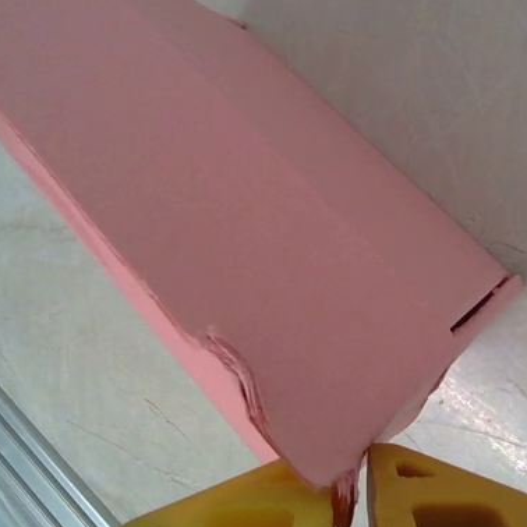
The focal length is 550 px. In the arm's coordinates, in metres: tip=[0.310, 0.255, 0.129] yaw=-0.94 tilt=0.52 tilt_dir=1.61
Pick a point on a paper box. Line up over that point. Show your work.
Paper box: at (226, 223)
Going straight down, the gripper lands at: (489, 312)
Gap right in the picture ≈ -0.019 m
Gap up in the picture ≈ 0.042 m
Picture right, in the arm's axes = (cos(yaw), sin(yaw)) = (cos(-0.94), sin(-0.94)) = (0.590, -0.808)
Picture up, in the arm's axes = (-sin(yaw), cos(yaw)) = (0.808, 0.590)
Move = gap right × picture right + gap up × picture up = -0.019 × (0.590, -0.808) + 0.042 × (0.808, 0.590) = (0.023, 0.040) m
Target = tip + move = (0.310, 0.255) + (0.023, 0.040) = (0.333, 0.295) m
Length of the move = √(0.023² + 0.040²) = 0.046 m
Lined up before moving (within 0.02 m)? 0.046 ≥ 0.02, so no
